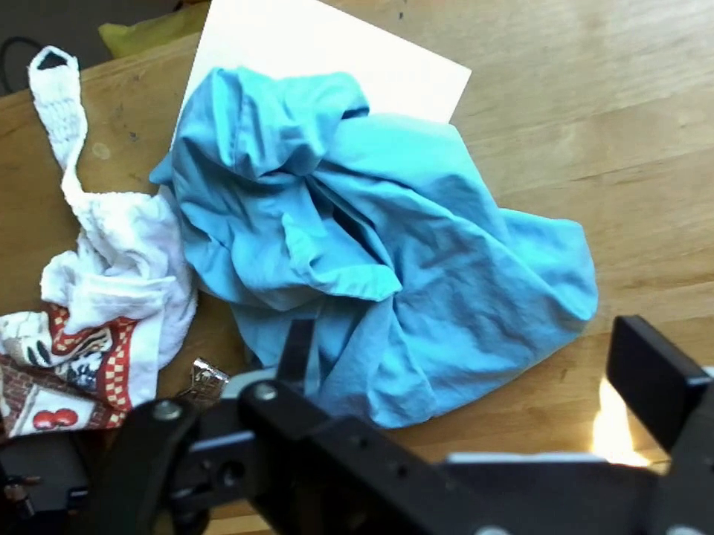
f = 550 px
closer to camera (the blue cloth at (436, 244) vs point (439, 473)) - point (439, 473)
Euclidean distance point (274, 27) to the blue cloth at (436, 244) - 22.1 cm
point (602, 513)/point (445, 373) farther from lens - point (445, 373)
